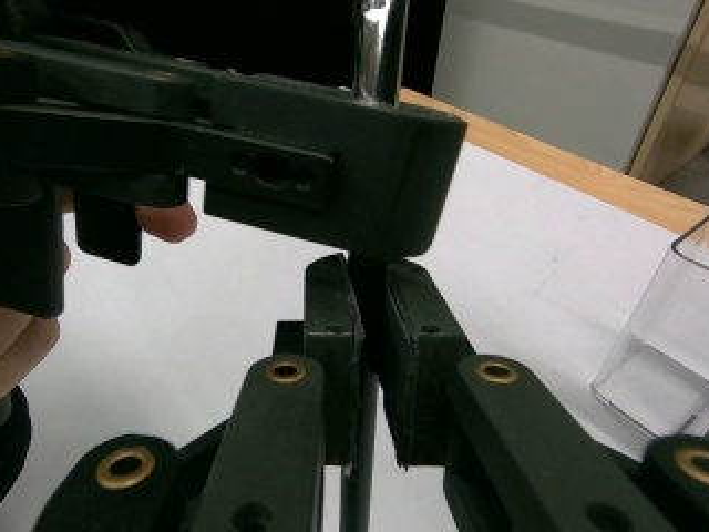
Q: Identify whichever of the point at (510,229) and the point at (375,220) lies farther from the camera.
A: the point at (510,229)
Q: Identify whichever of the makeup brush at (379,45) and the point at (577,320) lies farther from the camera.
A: the point at (577,320)
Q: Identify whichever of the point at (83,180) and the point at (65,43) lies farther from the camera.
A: the point at (65,43)
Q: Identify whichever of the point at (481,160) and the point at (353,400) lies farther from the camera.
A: the point at (481,160)
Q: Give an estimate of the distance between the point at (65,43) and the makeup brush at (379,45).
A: 2.2 inches
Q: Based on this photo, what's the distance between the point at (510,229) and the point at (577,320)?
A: 3.8 inches
